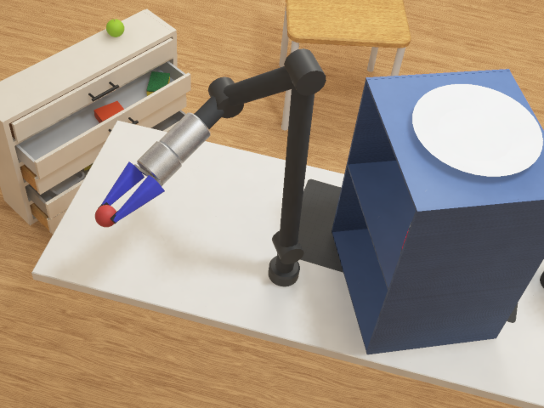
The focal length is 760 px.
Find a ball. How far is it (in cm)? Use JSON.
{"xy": [104, 215], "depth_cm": 133.6}
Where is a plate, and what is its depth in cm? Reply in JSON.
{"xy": [477, 130], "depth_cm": 136.6}
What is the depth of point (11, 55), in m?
3.17
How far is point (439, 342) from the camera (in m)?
1.62
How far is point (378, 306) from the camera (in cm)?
167.2
